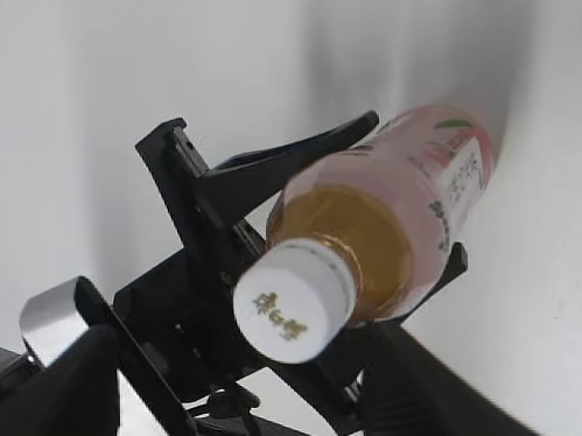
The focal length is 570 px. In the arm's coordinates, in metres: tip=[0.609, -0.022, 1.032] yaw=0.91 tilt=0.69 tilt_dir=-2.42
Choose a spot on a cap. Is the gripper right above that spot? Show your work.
Cap: at (292, 302)
Where the gripper would land: (276, 340)
Offset right in the picture ~ 0.003 m
Offset up in the picture ~ 0.010 m
Picture right, in the arm's axes = (cos(yaw), sin(yaw)) = (cos(0.91), sin(0.91)) = (0.614, 0.790)
Picture up, in the arm's axes = (-sin(yaw), cos(yaw)) = (-0.790, 0.614)
Move = offset right * picture right + offset up * picture up = 0.003 * (0.614, 0.790) + 0.010 * (-0.790, 0.614) = (-0.006, 0.009) m
Goal = tip + move = (0.609, -0.022) + (-0.006, 0.009) = (0.603, -0.013) m
Length of the move = sqrt((-0.006)**2 + 0.009**2) = 0.011 m
Lined up (within 0.02 m)? 0.011 < 0.02, so yes
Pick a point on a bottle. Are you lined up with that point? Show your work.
Bottle: at (397, 212)
Where the gripper would land: (276, 340)
Offset right in the picture ~ 0.007 m
Offset up in the picture ~ 0.022 m
Picture right, in the arm's axes = (cos(yaw), sin(yaw)) = (cos(0.91), sin(0.91)) = (0.614, 0.790)
Picture up, in the arm's axes = (-sin(yaw), cos(yaw)) = (-0.790, 0.614)
Move = offset right * picture right + offset up * picture up = 0.007 * (0.614, 0.790) + 0.022 * (-0.790, 0.614) = (-0.013, 0.019) m
Goal = tip + move = (0.609, -0.022) + (-0.013, 0.019) = (0.596, -0.003) m
Length of the move = sqrt((-0.013)**2 + 0.019**2) = 0.023 m
Lined up (within 0.02 m)? 0.023 >= 0.02, so no
